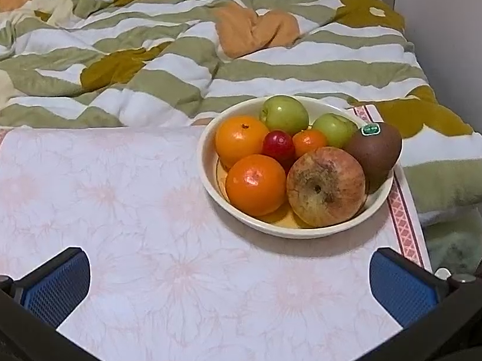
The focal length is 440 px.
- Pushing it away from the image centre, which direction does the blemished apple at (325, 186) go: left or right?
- right
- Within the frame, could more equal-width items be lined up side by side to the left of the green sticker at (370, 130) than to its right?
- yes
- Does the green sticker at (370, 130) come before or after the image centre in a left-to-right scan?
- after
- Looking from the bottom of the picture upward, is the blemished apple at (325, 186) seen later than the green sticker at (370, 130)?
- no
